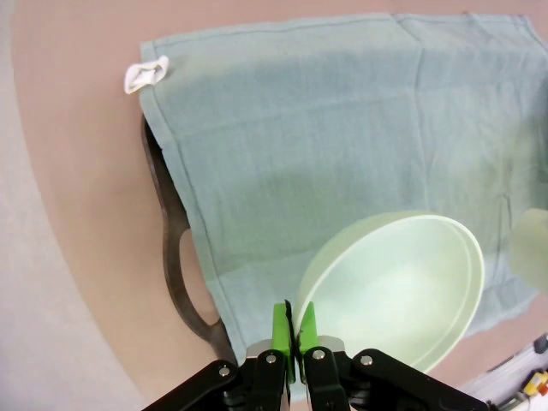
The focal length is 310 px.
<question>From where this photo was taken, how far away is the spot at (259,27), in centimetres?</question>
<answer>19.8</answer>
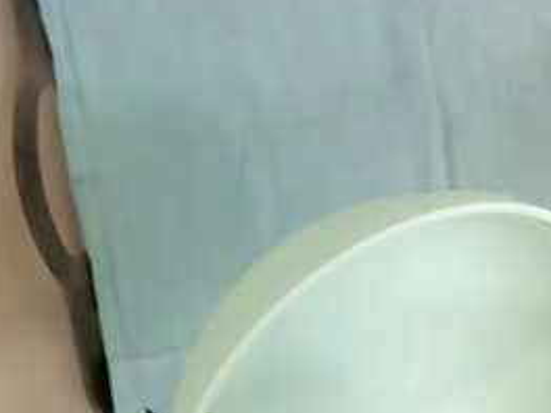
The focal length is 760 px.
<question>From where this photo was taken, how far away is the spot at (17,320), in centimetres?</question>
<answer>37.8</answer>
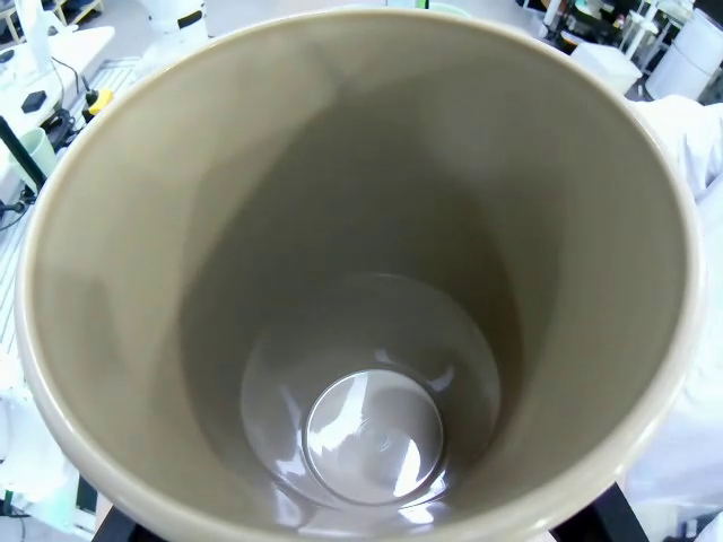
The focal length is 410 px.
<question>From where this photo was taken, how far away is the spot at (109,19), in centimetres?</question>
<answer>219.9</answer>
